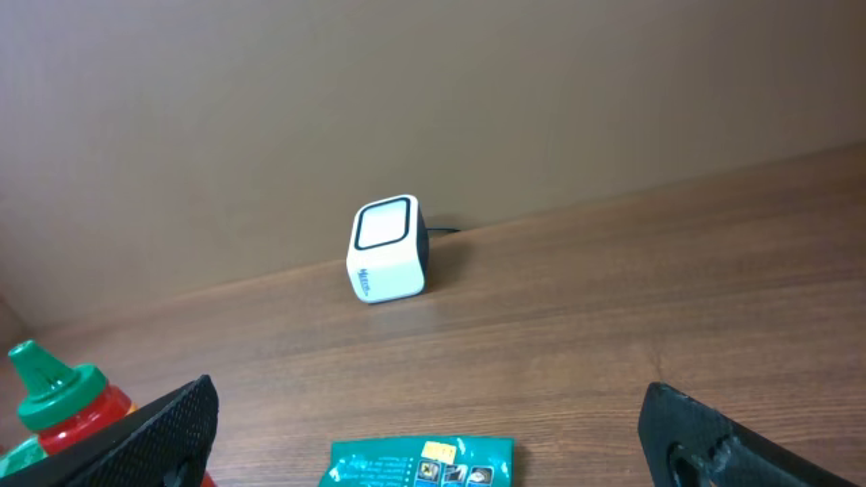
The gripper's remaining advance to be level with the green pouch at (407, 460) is 128 millimetres.
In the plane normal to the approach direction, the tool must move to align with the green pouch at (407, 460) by 14 millimetres to the left and 177 millimetres down.
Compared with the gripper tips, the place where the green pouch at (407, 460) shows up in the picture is lower.
